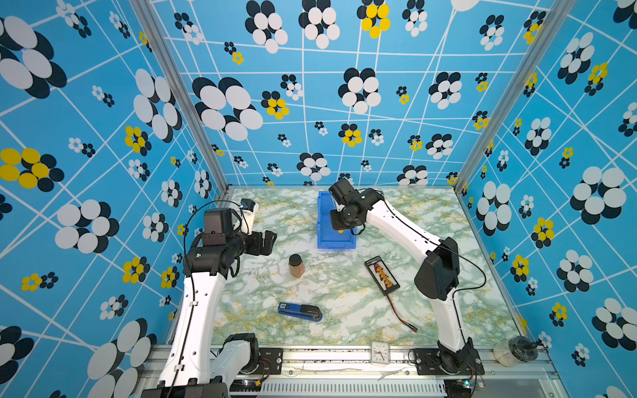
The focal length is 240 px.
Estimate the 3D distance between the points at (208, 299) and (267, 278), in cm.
49.6
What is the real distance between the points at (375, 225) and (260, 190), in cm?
75.2
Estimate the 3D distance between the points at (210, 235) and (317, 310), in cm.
44.3
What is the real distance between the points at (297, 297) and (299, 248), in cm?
20.0
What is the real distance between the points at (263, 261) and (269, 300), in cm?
16.0
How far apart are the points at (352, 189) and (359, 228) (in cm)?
40.4
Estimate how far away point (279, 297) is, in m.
0.88
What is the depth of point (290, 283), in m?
0.92
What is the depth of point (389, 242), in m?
1.03
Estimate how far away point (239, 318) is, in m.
0.84
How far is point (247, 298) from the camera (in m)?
0.88
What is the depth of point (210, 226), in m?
0.53
